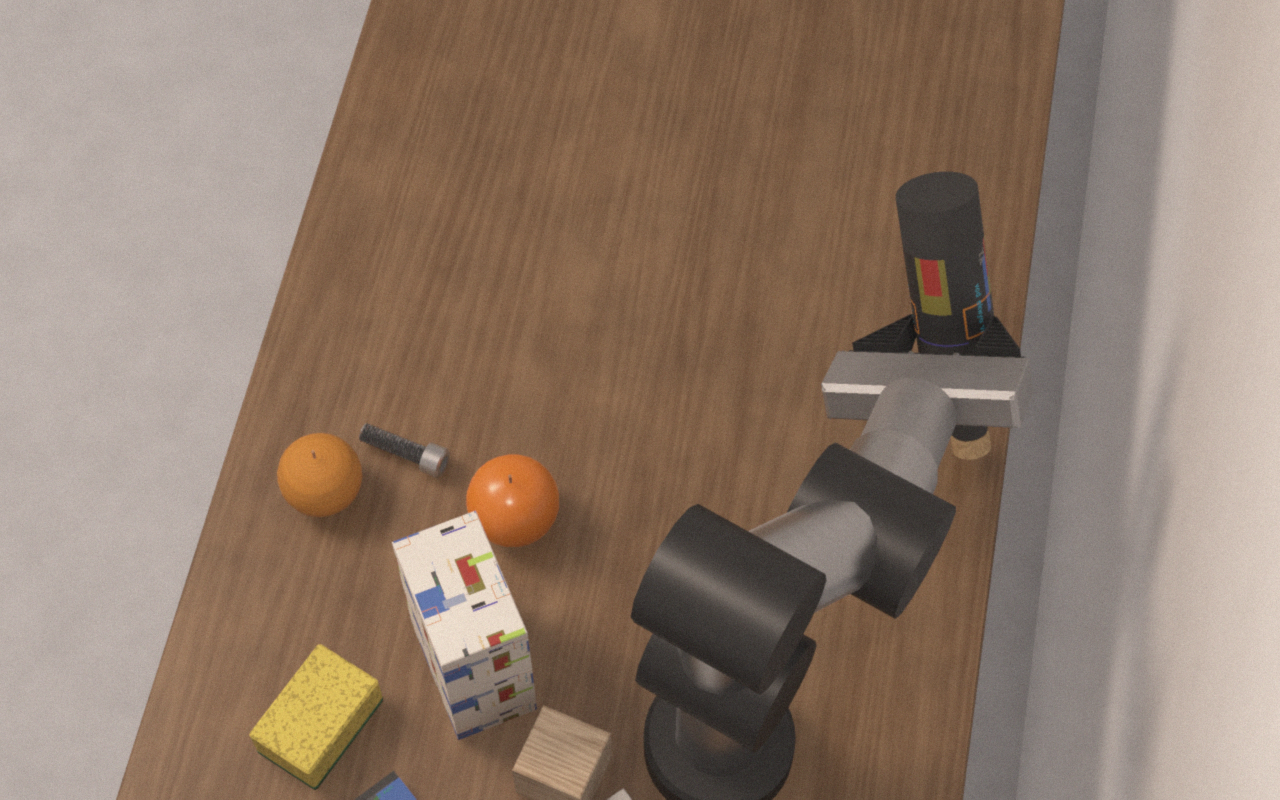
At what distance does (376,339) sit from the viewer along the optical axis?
1.771 metres

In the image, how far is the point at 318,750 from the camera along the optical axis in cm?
156.3

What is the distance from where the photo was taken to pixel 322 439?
5.462ft

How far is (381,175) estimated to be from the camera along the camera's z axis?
1.848 meters

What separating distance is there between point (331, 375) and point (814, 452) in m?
0.396

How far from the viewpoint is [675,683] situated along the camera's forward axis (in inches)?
55.99

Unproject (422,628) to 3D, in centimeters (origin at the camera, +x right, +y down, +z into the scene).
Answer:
(-15.5, 16.2, 153.6)

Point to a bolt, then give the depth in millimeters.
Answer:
(408, 450), 1703 millimeters

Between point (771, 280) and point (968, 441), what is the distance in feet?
0.761

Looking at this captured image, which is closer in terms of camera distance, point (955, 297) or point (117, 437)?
point (955, 297)

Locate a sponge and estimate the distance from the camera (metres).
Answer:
(317, 716), 1.576 metres

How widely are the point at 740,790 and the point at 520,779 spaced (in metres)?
0.158

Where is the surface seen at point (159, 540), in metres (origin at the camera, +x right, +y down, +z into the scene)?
(-0.539, 0.158, 2.426)

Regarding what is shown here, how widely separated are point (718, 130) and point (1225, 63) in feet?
1.410

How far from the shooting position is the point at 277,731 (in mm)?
1570

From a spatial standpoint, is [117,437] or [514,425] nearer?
[514,425]

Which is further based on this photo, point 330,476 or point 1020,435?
point 1020,435

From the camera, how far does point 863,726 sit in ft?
5.292

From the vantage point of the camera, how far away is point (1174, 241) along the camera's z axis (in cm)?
180.9
